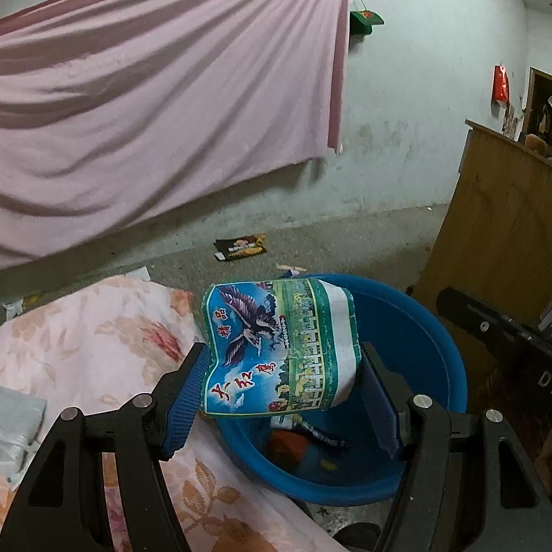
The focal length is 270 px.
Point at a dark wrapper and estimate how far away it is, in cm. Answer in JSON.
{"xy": [241, 248], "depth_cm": 116.0}
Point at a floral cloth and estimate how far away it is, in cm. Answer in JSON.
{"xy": [82, 347], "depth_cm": 17.8}
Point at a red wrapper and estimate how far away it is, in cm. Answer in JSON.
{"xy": [289, 447], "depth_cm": 37.7}
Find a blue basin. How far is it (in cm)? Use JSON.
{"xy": [444, 347], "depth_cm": 25.7}
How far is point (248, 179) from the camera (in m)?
1.060
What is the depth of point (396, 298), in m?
0.321
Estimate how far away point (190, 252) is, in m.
1.119
